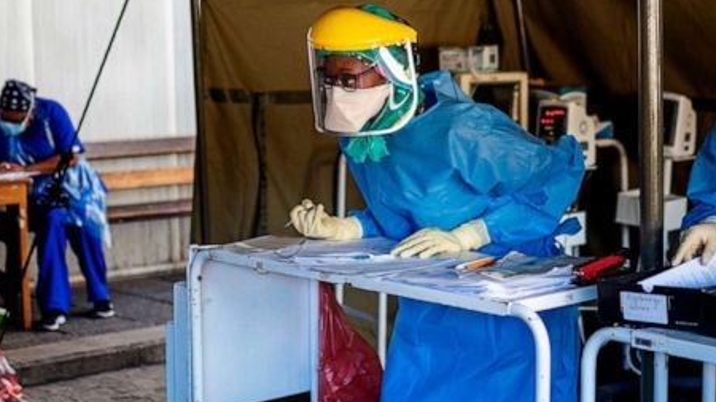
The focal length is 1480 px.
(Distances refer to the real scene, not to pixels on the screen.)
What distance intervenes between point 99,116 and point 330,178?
2.98m

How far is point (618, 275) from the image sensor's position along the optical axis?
8.60ft

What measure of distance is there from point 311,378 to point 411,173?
57 centimetres

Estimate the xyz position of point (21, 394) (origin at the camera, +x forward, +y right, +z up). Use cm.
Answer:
(583, -129, -75)

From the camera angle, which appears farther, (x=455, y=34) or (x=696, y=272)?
(x=455, y=34)

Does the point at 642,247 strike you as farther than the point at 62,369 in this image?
No

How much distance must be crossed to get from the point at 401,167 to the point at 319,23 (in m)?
0.35

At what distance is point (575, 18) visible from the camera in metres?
5.63

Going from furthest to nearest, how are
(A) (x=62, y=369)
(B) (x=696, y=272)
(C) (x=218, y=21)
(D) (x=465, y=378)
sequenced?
(A) (x=62, y=369) > (C) (x=218, y=21) > (D) (x=465, y=378) > (B) (x=696, y=272)

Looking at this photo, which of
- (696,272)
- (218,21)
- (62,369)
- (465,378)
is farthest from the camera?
(62,369)

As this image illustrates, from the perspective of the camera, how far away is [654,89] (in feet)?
9.50

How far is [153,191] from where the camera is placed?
27.7ft

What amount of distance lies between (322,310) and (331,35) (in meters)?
0.69

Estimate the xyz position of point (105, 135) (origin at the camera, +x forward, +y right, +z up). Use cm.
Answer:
(827, -136, 35)

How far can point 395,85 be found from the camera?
3074 mm

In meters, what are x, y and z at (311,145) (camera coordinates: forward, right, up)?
(5.47, -0.17, 0.20)

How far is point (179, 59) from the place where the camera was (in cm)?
858

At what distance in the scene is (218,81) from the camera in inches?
204

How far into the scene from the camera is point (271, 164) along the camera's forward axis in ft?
17.6

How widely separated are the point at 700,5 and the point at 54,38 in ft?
13.1

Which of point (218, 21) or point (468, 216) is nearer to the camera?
point (468, 216)

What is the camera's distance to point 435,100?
3231 mm

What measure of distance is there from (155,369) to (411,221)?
3.31m
